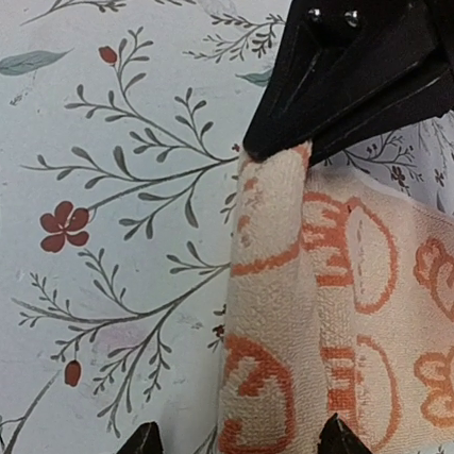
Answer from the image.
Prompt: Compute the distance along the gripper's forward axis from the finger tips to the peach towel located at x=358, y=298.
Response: 5.8 cm

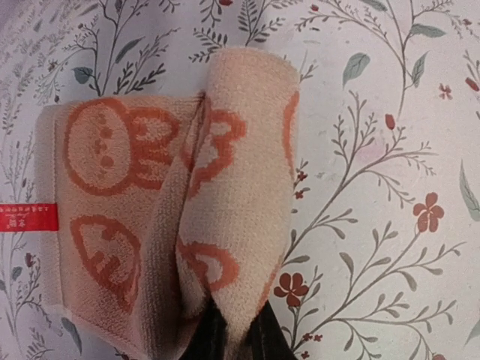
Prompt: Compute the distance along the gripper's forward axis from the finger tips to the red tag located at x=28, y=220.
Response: 2.2 cm

